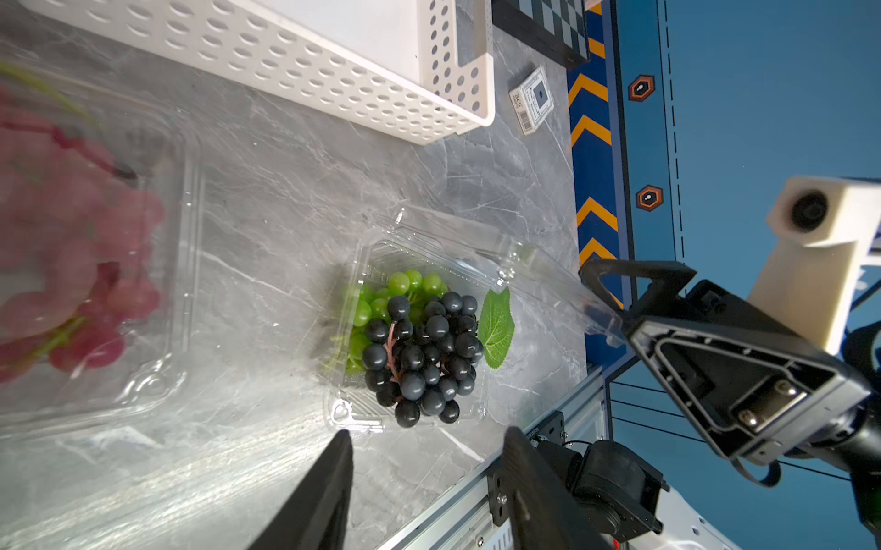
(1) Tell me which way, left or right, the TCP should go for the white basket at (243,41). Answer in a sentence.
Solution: With respect to the fingers, the white basket at (243,41) is located on the left.
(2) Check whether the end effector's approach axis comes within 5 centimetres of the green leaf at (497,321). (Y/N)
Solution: N.
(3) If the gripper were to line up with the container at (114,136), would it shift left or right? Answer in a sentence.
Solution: In this image, the container at (114,136) sits on the gripper's left.
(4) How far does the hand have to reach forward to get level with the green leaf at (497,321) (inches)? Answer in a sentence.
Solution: To be level with the green leaf at (497,321), the gripper must still advance 7.4 inches.
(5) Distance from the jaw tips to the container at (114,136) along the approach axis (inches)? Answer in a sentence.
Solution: Moving straight along its axis, the tool tip reaches the level of the container at (114,136) after 4.8 inches.
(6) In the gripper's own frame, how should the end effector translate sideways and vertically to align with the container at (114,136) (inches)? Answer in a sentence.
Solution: To line the gripper up with the container at (114,136) in its own frame, it should move 6.9 inches to the left and 2.9 inches up.
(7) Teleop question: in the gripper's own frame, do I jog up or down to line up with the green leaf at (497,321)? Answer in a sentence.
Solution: For pointing at the green leaf at (497,321), the required vertical shift in gripper coordinates is down.
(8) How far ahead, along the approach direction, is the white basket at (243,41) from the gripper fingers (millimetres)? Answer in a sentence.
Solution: Looking down the gripper's axis, the fingertips are behind the white basket at (243,41) by 143 millimetres.
